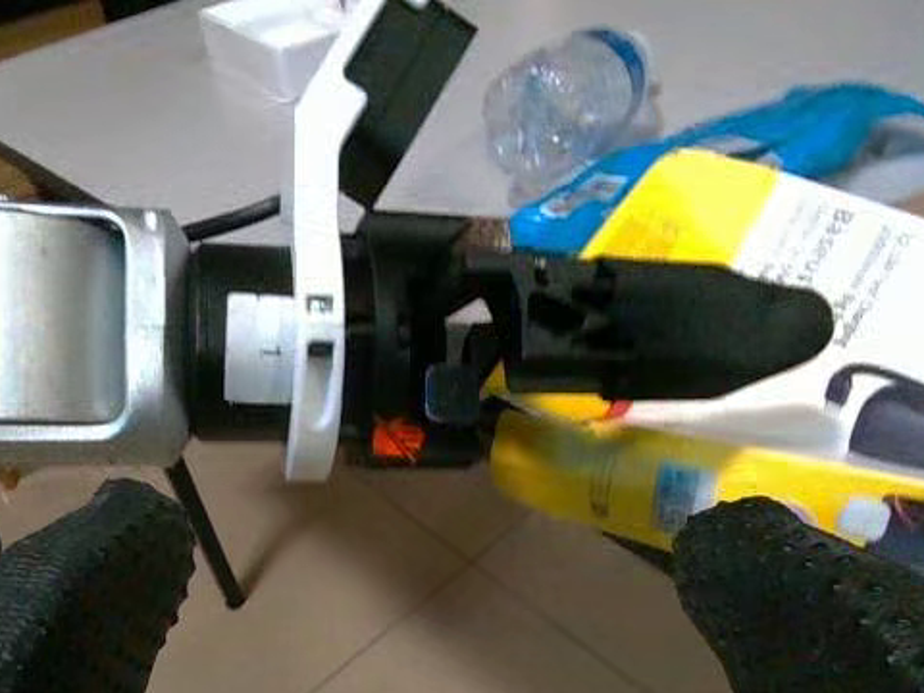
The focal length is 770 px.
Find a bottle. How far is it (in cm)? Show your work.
Location: (561, 106)
Edge pixels: (534, 53), (600, 152)
Size in pixels = √((600 - 534)² + (152 - 53)²) = 119 px
True size ≈ 5.0 cm
Depth = focal length · true size / size in pixels = 770 · 5.0 / 119 = 32.4 cm
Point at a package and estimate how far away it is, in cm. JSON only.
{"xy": [876, 437], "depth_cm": 17.6}
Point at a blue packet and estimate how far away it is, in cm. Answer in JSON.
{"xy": [807, 133], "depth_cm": 29.0}
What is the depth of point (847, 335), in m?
0.190
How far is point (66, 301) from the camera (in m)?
0.154
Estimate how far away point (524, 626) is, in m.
0.935
